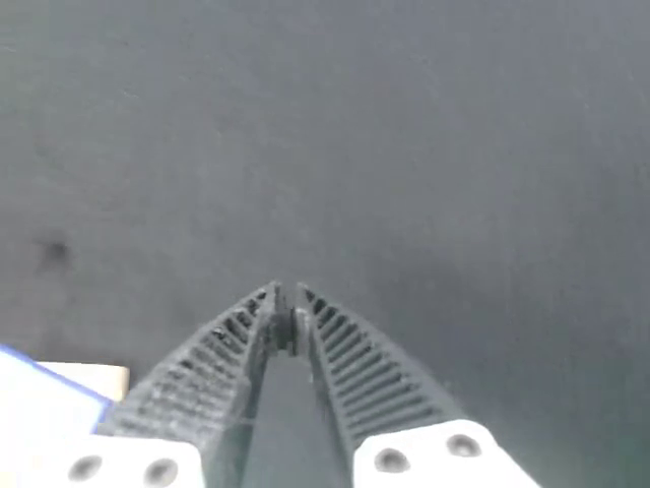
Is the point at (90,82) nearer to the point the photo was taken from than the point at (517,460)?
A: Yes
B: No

B

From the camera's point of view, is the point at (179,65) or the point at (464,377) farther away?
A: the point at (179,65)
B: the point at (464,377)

A

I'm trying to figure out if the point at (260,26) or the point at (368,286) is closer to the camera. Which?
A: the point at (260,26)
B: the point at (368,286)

B

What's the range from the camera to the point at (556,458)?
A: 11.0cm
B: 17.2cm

B

